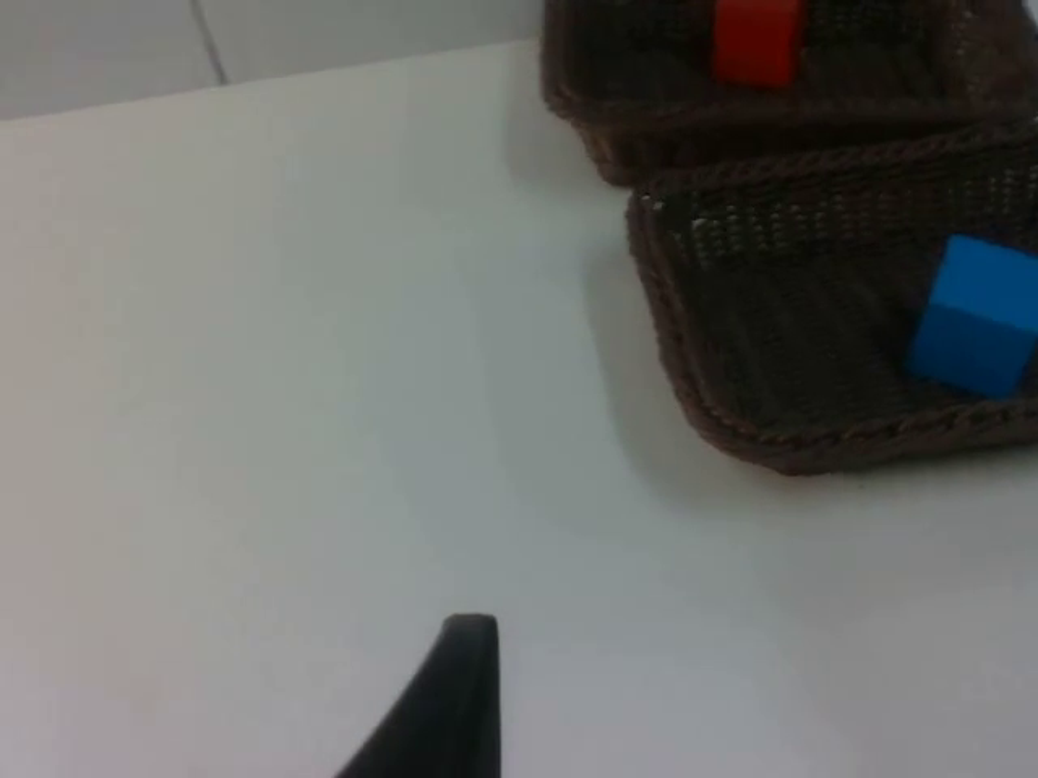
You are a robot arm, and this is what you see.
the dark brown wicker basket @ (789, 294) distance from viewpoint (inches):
21.1
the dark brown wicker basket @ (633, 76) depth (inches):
26.5
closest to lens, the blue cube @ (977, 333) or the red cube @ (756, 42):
blue cube
